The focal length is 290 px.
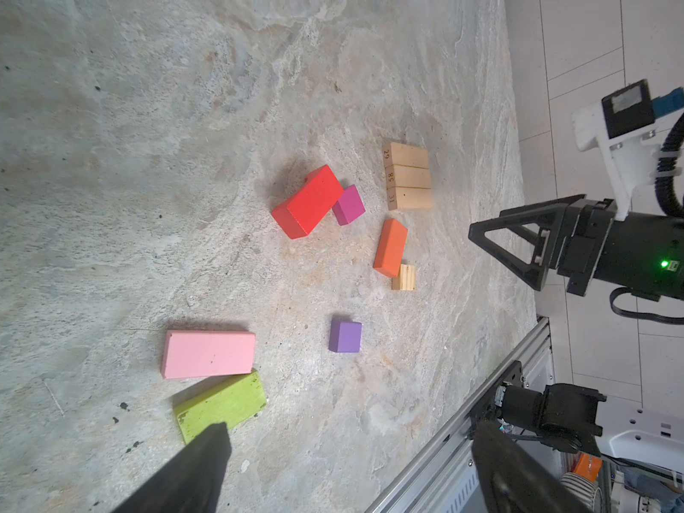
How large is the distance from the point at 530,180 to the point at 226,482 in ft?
2.62

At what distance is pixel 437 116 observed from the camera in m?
0.44

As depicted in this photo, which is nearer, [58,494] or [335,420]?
[58,494]

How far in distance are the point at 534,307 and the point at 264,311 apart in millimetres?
667

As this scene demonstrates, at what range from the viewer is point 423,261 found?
0.40 metres

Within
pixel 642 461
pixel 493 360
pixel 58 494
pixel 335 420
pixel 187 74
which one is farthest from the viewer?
pixel 493 360

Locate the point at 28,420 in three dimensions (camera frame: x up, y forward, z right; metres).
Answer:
(-0.086, 0.162, -0.176)

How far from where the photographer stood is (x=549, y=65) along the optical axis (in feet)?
2.07

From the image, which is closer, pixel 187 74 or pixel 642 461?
pixel 187 74

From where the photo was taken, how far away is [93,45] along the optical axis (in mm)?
195

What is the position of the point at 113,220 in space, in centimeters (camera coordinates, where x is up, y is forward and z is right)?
(2.1, 19.3, -14.8)

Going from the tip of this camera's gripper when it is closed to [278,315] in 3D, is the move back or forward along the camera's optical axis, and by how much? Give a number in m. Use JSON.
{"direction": "forward", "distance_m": 0.168}

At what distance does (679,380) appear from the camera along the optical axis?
1.815 feet

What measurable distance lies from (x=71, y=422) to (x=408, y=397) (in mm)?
324

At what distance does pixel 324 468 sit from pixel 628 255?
1.048 feet

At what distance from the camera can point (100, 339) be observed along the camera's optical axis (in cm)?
18.4

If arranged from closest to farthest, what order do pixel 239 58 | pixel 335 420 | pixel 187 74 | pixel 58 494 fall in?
pixel 58 494 < pixel 187 74 < pixel 239 58 < pixel 335 420

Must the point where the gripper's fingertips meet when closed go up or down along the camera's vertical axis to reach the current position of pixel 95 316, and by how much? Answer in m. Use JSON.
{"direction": "up", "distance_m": 0.021}

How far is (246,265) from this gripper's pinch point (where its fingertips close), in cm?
18.1

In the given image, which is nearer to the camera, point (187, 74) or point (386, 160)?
point (187, 74)

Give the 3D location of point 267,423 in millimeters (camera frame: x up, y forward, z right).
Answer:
(-137, 246, -64)

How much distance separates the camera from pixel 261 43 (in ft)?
0.88

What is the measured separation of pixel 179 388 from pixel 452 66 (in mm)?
546

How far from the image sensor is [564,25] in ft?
1.98

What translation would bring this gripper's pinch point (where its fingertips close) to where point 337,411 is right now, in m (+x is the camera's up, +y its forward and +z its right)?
(-0.095, 0.200, -0.007)

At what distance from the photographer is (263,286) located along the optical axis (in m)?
0.25

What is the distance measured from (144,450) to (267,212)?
7.29 inches
